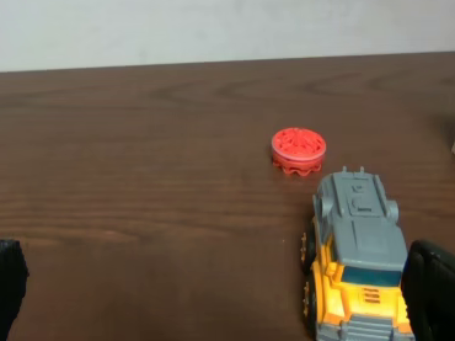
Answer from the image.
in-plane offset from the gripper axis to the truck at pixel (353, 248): 82 millimeters right, 90 millimeters down.
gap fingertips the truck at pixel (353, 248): 157 millimeters.
